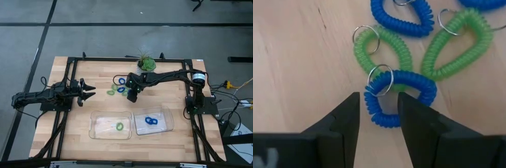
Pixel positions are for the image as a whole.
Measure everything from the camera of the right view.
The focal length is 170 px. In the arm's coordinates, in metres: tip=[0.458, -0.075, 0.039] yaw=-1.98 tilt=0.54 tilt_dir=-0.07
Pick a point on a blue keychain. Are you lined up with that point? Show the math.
Blue keychain: pixel (388, 120)
Where the gripper would land: (381, 103)
Offset right in the picture ≈ 0.006 m
Offset up in the picture ≈ -0.013 m
Picture right, in the arm's axes = (cos(yaw), sin(yaw)) = (cos(-1.98), sin(-1.98)) = (-0.398, -0.917)
Picture up, in the arm's axes = (-sin(yaw), cos(yaw)) = (0.917, -0.398)
Move = offset right × picture right + offset up × picture up = 0.006 × (-0.398, -0.917) + (-0.013) × (0.917, -0.398) = (-0.014, 0.000) m
Goal = tip + move = (0.458, -0.075) + (-0.014, 0.000) = (0.444, -0.075) m
Distance to move = √((-0.014)² + 0.000²) = 0.014 m
Lined up (within 0.02 m)? 0.014 < 0.02, so yes
